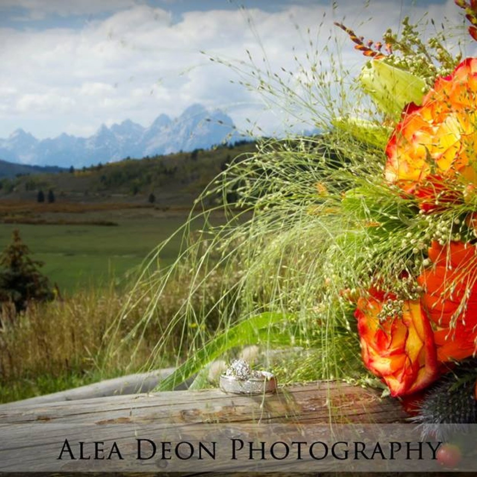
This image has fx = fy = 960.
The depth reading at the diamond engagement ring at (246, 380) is 16.5 inches.
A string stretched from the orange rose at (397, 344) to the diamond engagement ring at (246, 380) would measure 2.7 inches.
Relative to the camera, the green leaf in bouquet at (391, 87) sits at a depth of 17.1 inches.
